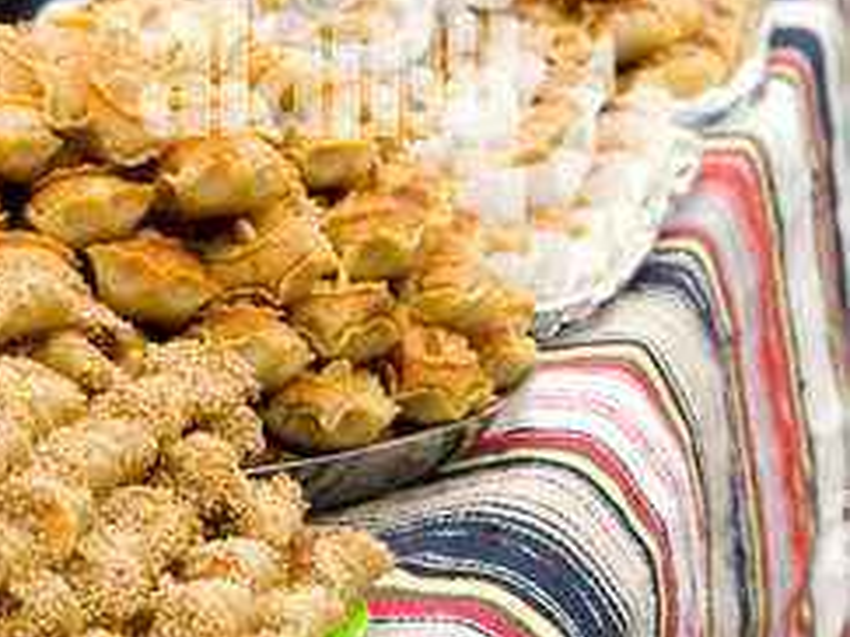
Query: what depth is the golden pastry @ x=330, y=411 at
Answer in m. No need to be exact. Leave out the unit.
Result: 1.9
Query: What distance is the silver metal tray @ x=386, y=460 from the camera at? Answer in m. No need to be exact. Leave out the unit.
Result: 1.9
